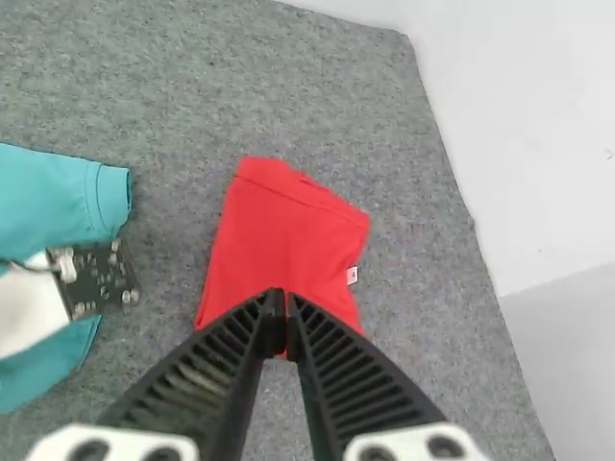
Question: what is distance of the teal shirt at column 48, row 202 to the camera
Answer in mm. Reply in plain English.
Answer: Seen from the camera, the teal shirt at column 48, row 202 lies at a depth of 335 millimeters.

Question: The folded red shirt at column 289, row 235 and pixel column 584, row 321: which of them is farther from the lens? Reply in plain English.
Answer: Looking at the folded red shirt at column 289, row 235 and pixel column 584, row 321, the one further back is pixel column 584, row 321.

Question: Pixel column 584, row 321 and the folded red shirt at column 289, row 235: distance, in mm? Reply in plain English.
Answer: The Euclidean distance from pixel column 584, row 321 to the folded red shirt at column 289, row 235 measures 357 millimeters.

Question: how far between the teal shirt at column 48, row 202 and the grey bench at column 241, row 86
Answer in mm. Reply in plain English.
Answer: From the teal shirt at column 48, row 202 to the grey bench at column 241, row 86 it is 232 millimeters.

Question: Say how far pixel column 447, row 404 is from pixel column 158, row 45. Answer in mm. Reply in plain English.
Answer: The estimated distance from pixel column 158, row 45 to pixel column 447, row 404 is 465 millimeters.

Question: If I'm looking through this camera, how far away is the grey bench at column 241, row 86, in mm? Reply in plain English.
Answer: Along the camera's viewing axis, the grey bench at column 241, row 86 is 476 millimeters out.

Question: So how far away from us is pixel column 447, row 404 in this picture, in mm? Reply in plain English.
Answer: Seen from the camera, pixel column 447, row 404 lies at a depth of 440 millimeters.

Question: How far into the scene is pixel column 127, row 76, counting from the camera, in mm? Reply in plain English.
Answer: The depth of pixel column 127, row 76 is 415 millimeters.

